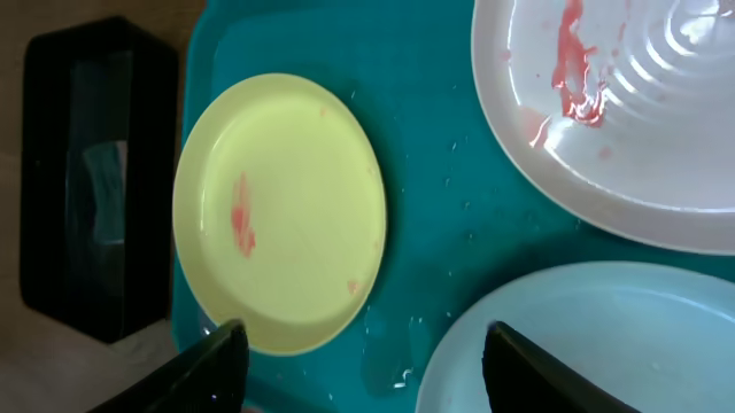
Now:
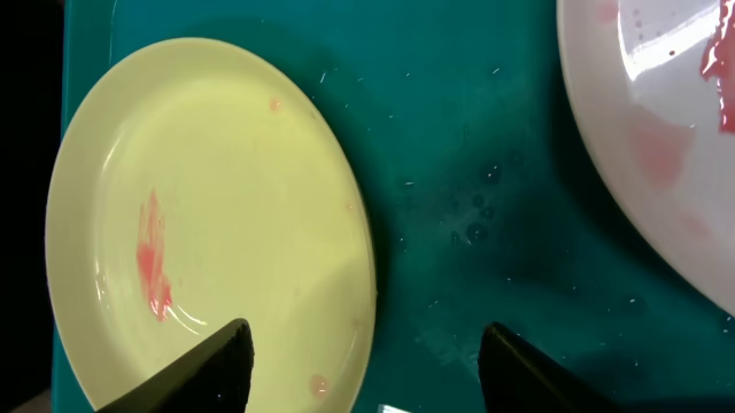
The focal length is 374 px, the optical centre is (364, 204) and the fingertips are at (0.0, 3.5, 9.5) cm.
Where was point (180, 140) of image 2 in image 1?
[262, 137]
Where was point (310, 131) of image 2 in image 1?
[345, 127]
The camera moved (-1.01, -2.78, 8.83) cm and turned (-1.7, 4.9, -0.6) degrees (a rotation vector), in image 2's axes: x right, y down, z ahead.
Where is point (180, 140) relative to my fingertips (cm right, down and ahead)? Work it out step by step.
In image 1: (262, 137)
Lens distortion: small
Corrected for the turn = (262, 137) rotated by (1.7, -4.9, 0.6) degrees = (227, 122)
Parallax in x = 227 - 180 = 47 px
Pixels from centre = 227 - 364 = -137 px
Depth = (focal length × move right - pixels from centre × move ahead) / parallax = (374 × (-1.01) - (-137) × 8.83) / 47 = (-377.74 - (-1209.71)) / 47 = 831.97 / 47 = 17.7 cm
Right of the camera = (x - centre x) × depth / focal length = (180 - 364) × 17.7 / 374 = -8.7 cm
Down from the camera = (y - centre y) × depth / focal length = (140 - 204) × 17.7 / 374 = -3.0 cm
Offset = (right, down, depth) - fingertips = (-8.7, -3.0, 17.7) - (0.0, 3.5, 9.5) = (-8.7, -6.5, 8.2) cm
Would the fingertips close on that exact spot? no
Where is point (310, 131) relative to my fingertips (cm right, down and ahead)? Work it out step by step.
In image 1: (345, 127)
Lens distortion: small
Corrected for the turn = (345, 127) rotated by (1.7, -4.9, 0.6) degrees = (313, 114)
Parallax in y = 114 - 131 = -17 px
Pixels from centre = 114 - 204 = -90 px
Depth = (focal length × move down - pixels from centre × move ahead) / parallax = (374 × (-2.78) - (-90) × 8.83) / (-17) = (-1039.72 - (-794.7)) / (-17) = -245.02 / (-17) = 14.4 cm
Right of the camera = (x - centre x) × depth / focal length = (310 - 364) × 14.4 / 374 = -2.1 cm
Down from the camera = (y - centre y) × depth / focal length = (131 - 204) × 14.4 / 374 = -2.8 cm
Offset = (right, down, depth) - fingertips = (-2.1, -2.8, 14.4) - (0.0, 3.5, 9.5) = (-2.1, -6.3, 4.9) cm
Would the fingertips close on that exact spot? no
